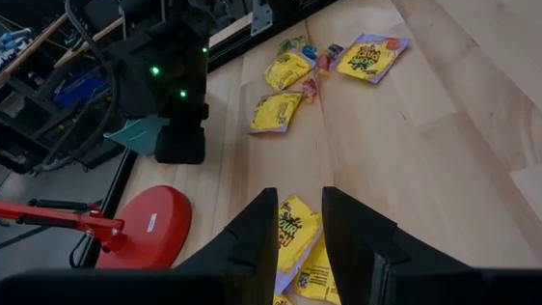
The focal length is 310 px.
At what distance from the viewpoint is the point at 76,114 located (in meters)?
2.523

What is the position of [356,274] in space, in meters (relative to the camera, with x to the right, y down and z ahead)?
(0.020, 0.029, 0.075)

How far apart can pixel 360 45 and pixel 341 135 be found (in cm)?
14.8

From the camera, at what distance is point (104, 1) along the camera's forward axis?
258.5 centimetres

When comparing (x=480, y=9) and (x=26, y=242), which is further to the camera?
(x=26, y=242)

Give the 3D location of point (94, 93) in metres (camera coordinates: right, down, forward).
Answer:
(-1.396, -0.471, 2.439)

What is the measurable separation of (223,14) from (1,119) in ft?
8.026

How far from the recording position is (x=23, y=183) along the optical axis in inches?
142.40

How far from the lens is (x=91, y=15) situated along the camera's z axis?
2.685 meters

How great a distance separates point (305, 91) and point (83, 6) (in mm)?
3030

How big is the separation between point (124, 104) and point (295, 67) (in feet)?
0.877

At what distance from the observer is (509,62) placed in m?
0.304

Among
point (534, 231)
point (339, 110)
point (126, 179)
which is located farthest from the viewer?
point (126, 179)

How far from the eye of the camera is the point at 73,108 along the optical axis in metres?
2.515

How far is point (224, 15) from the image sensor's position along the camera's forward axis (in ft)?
10.572

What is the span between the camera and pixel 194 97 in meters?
0.400

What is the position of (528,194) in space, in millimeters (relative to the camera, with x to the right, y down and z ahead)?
(190, 31, 230)

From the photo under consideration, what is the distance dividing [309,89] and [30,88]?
356.9 cm

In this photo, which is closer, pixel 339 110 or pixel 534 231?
pixel 534 231

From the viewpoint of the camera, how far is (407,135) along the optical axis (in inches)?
12.44

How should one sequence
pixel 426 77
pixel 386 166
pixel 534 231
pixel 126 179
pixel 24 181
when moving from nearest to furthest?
pixel 534 231, pixel 386 166, pixel 426 77, pixel 126 179, pixel 24 181

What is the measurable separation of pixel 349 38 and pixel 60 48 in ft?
12.108
